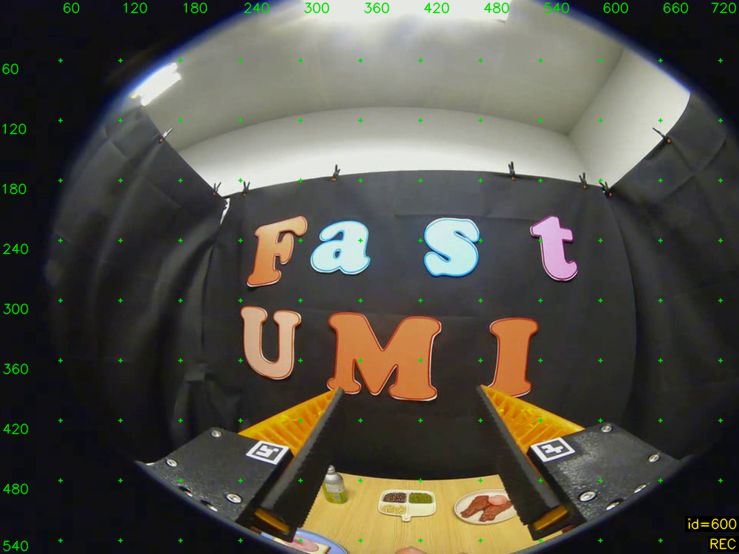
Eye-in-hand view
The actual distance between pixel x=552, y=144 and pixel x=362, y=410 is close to 244 centimetres.
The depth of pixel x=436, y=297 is 75 centimetres.
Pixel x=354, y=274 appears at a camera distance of 85 centimetres.
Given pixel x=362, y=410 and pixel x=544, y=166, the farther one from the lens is pixel x=544, y=166.
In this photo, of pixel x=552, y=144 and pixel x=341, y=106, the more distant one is pixel x=341, y=106.
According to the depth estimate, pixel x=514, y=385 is 61 centimetres from the camera.
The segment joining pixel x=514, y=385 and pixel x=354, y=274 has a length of 67 centimetres.
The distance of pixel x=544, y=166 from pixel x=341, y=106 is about 176 centimetres.
